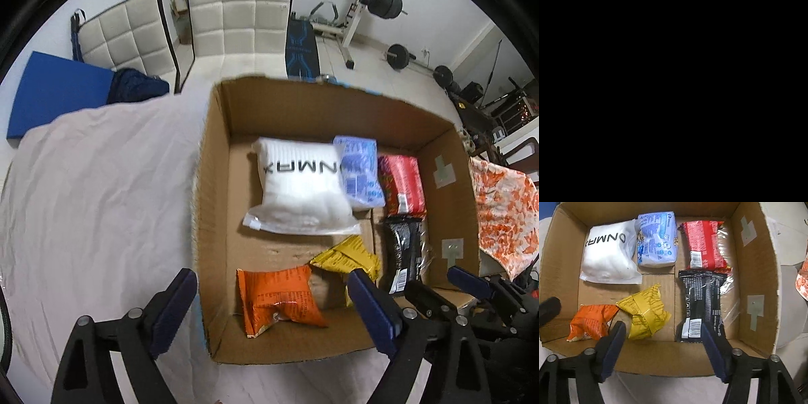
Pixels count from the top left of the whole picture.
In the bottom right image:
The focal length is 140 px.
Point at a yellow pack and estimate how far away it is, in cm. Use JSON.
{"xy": [646, 312], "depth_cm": 18.9}
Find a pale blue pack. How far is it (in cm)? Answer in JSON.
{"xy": [657, 240], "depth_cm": 21.0}
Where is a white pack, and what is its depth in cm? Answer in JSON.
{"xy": [609, 256], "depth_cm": 19.2}
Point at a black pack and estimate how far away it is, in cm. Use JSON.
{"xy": [700, 301], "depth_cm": 20.4}
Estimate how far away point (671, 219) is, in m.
0.217
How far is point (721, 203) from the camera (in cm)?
19.8
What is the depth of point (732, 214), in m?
0.223
